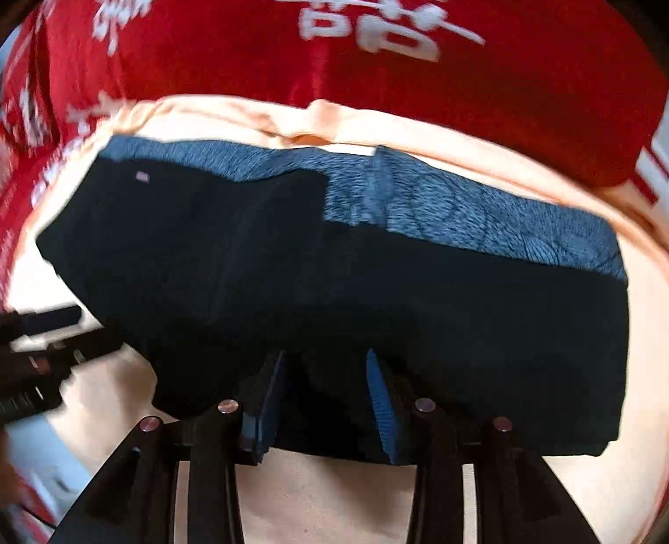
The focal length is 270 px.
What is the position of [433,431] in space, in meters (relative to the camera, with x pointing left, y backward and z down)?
(-0.030, -0.065, 0.046)

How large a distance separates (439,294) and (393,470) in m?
0.104

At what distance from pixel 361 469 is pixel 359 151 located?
0.780 ft

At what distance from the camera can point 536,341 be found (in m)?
0.132

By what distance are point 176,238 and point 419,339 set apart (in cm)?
18.7

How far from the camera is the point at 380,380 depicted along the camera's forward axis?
98 millimetres

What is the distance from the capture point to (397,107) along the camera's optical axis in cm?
21.7

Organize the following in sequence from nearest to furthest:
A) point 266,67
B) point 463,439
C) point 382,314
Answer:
point 463,439 < point 382,314 < point 266,67

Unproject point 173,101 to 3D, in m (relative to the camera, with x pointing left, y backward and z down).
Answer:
(0.221, -0.270, -0.244)

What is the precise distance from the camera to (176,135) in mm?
259

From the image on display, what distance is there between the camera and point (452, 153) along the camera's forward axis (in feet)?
0.673

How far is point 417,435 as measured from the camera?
0.069 meters

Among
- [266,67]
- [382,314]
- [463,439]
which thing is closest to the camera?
[463,439]

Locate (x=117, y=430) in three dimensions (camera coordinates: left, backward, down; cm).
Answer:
(14.9, -11.4, 10.7)

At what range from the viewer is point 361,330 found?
0.472ft

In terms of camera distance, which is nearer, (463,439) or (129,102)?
(463,439)

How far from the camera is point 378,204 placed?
17.9cm

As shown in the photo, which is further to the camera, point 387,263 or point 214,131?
point 214,131

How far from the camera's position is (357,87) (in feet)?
0.695

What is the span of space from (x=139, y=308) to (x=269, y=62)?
261 millimetres

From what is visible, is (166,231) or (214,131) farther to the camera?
(214,131)

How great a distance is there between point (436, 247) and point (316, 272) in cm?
7.9

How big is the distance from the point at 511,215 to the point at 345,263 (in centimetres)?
13.8
